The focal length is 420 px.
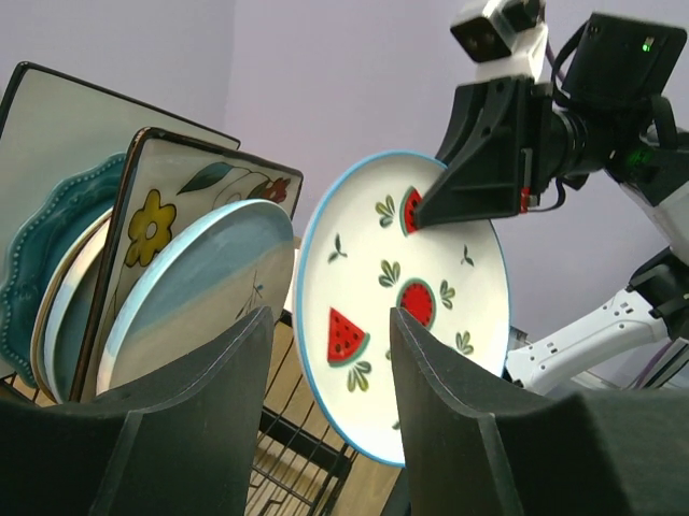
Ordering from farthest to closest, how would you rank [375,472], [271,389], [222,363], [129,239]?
[271,389]
[375,472]
[129,239]
[222,363]

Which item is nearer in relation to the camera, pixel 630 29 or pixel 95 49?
pixel 630 29

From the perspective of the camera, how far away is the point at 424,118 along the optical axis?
807 mm

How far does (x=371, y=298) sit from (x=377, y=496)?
40.5cm

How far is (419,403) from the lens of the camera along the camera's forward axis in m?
0.085

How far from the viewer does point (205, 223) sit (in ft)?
0.824

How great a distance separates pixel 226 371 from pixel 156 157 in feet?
0.568

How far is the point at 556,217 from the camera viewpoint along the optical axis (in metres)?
0.781

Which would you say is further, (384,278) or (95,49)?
(95,49)

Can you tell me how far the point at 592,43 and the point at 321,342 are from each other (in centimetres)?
29.1

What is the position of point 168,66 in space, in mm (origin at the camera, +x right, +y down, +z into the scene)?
(-342, -377, 797)

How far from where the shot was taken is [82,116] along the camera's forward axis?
0.873 feet

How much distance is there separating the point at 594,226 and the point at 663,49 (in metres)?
0.519

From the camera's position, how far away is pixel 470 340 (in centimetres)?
32.4

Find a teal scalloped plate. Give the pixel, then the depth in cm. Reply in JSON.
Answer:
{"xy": [30, 269], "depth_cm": 26.0}

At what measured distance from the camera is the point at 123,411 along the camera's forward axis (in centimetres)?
6.2

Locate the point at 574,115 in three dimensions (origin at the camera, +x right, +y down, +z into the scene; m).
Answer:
(0.182, -0.118, 0.334)

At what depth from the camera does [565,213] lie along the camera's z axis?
770 mm
